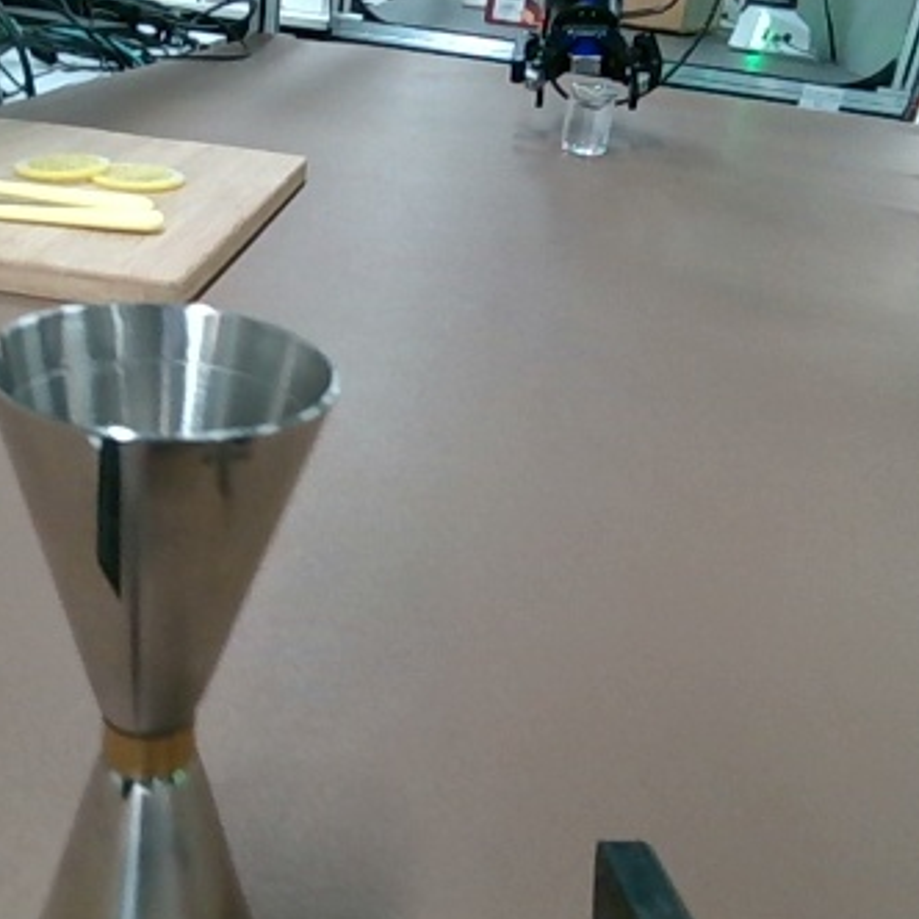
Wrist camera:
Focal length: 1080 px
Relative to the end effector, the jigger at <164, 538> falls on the left.
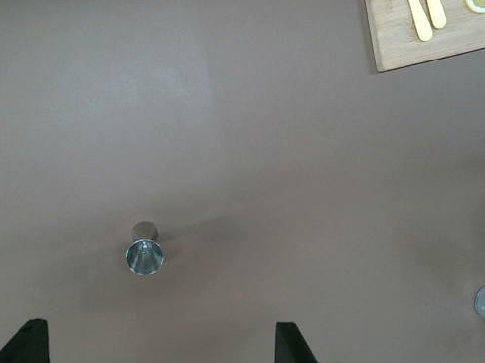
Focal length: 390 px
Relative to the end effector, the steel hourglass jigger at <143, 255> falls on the left.
